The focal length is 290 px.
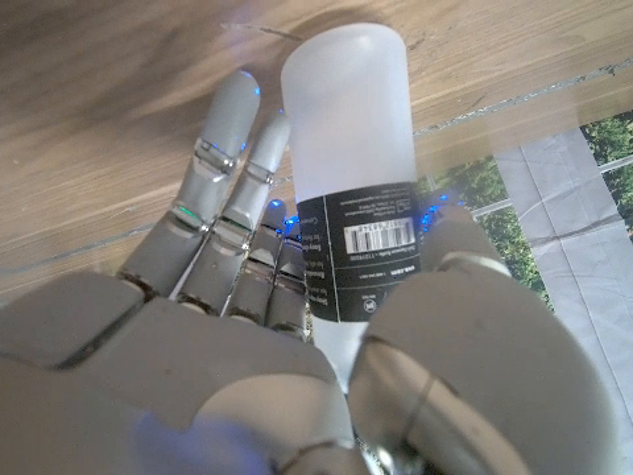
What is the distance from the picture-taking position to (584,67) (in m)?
0.289

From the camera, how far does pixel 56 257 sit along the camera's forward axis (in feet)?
1.086

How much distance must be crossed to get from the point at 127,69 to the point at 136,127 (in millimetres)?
43

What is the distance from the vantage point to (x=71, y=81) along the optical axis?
0.368 ft

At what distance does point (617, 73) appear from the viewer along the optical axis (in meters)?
0.332

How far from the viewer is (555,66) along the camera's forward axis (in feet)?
0.866

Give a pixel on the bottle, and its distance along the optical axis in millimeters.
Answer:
(352, 158), 119 millimeters

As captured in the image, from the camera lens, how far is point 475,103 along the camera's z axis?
284 mm

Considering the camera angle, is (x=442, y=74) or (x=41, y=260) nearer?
(x=442, y=74)

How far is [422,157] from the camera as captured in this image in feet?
1.395

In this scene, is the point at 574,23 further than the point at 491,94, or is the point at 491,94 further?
the point at 491,94

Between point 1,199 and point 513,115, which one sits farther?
point 513,115

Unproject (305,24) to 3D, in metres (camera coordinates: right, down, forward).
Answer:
(-0.005, -0.081, 0.124)

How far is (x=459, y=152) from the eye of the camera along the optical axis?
0.464 m

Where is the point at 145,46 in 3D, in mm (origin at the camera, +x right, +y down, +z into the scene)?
(-66, -68, 110)

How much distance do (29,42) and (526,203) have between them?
66.5 cm

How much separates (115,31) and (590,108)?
1.896 ft
